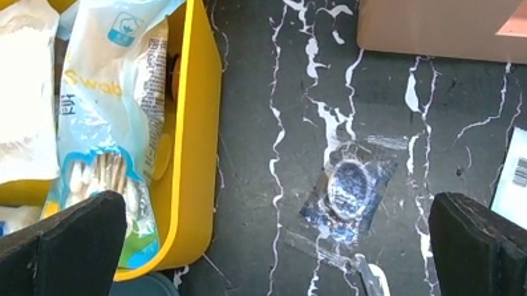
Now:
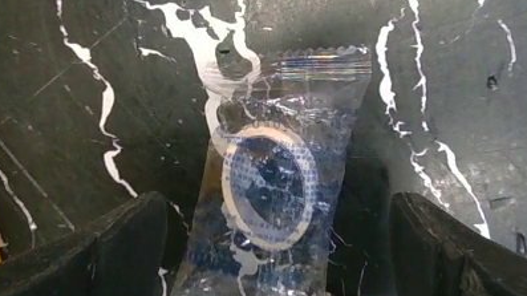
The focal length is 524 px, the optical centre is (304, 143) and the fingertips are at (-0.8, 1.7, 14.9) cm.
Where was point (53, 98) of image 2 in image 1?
[256, 129]
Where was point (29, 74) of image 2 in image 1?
[249, 115]
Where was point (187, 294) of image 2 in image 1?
[295, 231]
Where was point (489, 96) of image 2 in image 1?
[457, 178]
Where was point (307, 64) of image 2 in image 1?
[377, 141]
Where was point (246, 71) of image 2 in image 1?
[348, 139]
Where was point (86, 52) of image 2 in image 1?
[278, 113]
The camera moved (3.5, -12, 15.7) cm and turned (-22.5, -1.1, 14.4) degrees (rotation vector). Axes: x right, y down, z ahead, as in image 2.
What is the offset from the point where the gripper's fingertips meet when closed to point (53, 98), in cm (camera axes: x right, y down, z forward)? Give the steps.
Match in image 1: (256, 129)
Lens distortion: small
With the camera's turn undone = (256, 129) rotated by (22.5, 1.1, -14.4) degrees = (233, -75)
Parallax in x = 233 - 53 = 180 px
Pixels from centre = 233 - 304 = -71 px
Depth = (focal length * move right - pixels from centre * move ahead) / parallax = (524 * 3.5 - (-71) * 15.7) / 180 = (1834 - (-1114.7)) / 180 = 2948.7 / 180 = 16.4 cm
Right of the camera = (x - centre x) * depth / focal length = (53 - 304) * 16.4 / 524 = -7.9 cm
Down from the camera = (y - centre y) * depth / focal length = (98 - 143) * 16.4 / 524 = -1.4 cm
Offset = (right, down, depth) - fingertips = (-7.9, -1.4, 16.4) - (-0.8, 1.7, 14.9) = (-7.1, -3.1, 1.5) cm
Between the fingers? no
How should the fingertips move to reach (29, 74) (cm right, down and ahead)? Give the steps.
Match in image 1: (249, 115)
Lens distortion: small
With the camera's turn undone = (249, 115) rotated by (22.5, 1.1, -14.4) degrees = (221, -89)
Parallax in x = 221 - 29 = 192 px
Pixels from centre = 221 - 304 = -83 px
Depth = (focal length * move right - pixels from centre * move ahead) / parallax = (524 * 3.5 - (-83) * 15.7) / 192 = (1834 - (-1303.1)) / 192 = 3137.1 / 192 = 16.3 cm
Right of the camera = (x - centre x) * depth / focal length = (29 - 304) * 16.3 / 524 = -8.6 cm
Down from the camera = (y - centre y) * depth / focal length = (74 - 143) * 16.3 / 524 = -2.1 cm
Offset = (right, down, depth) - fingertips = (-8.6, -2.1, 16.3) - (-0.8, 1.7, 14.9) = (-7.8, -3.8, 1.4) cm
Between the fingers? no
